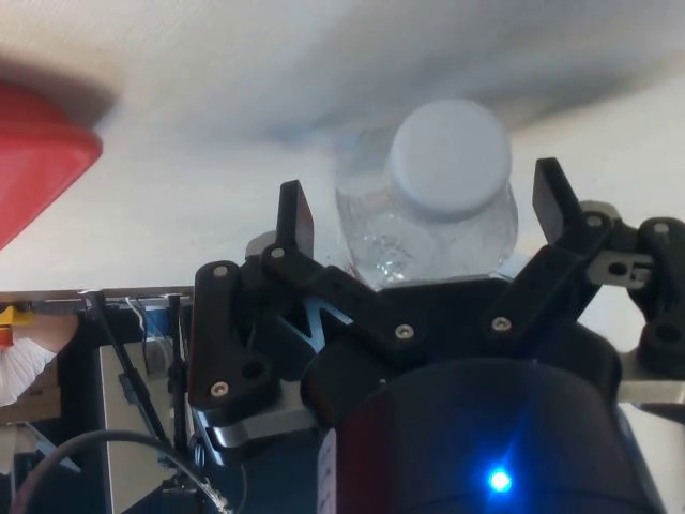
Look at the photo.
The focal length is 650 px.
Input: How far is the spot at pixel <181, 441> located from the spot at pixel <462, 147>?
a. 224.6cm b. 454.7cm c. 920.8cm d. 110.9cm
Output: d.
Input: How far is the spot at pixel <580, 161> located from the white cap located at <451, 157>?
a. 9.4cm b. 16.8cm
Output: b.
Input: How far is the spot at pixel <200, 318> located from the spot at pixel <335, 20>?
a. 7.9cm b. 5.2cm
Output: a.
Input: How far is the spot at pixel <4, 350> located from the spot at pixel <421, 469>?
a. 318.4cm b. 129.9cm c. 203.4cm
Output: c.
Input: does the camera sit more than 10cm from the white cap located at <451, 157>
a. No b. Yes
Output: b.
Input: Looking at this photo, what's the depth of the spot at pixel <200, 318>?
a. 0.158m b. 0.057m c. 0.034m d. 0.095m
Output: a.
